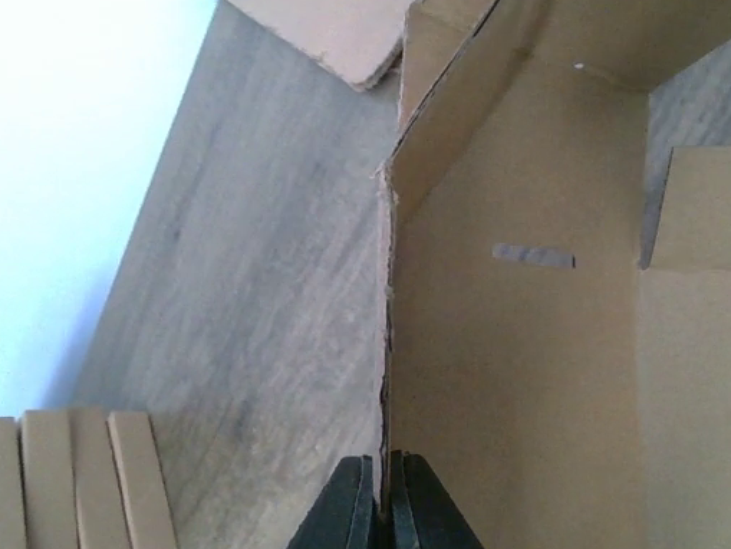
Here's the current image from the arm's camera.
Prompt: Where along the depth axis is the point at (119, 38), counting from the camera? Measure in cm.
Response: 50.4 centimetres.

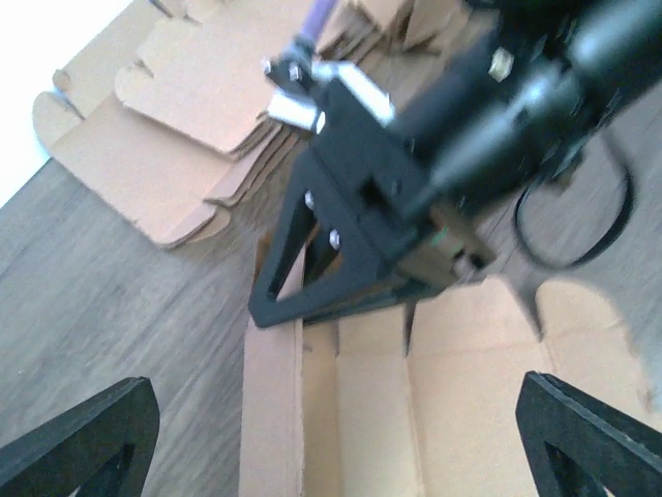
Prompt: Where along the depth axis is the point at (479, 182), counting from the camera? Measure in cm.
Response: 14.2 centimetres.

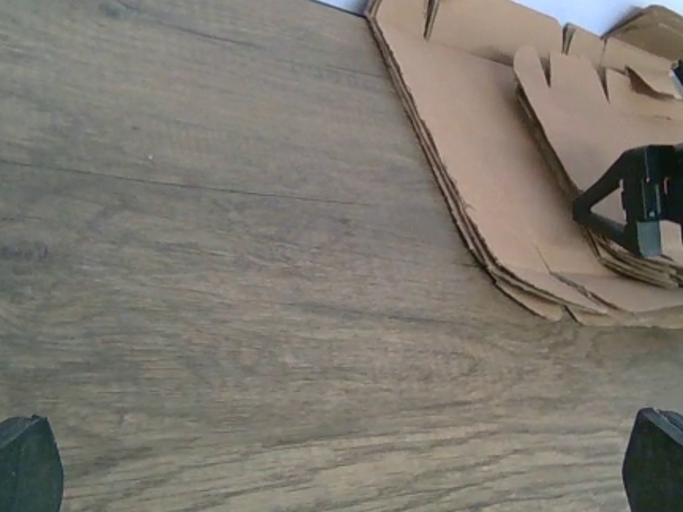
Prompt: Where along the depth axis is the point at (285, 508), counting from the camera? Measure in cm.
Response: 24.3 centimetres.

